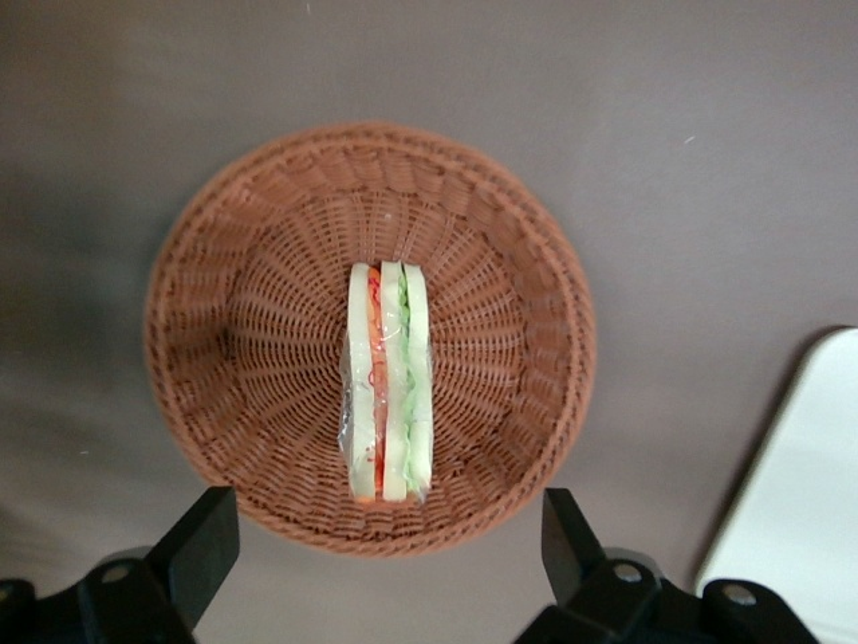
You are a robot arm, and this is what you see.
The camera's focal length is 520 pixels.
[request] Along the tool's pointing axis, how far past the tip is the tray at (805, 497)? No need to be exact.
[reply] about 22 cm
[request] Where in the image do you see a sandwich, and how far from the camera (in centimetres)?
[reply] (388, 383), 30 cm
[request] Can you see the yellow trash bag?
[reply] no
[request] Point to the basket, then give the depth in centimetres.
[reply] (243, 322), 37 cm
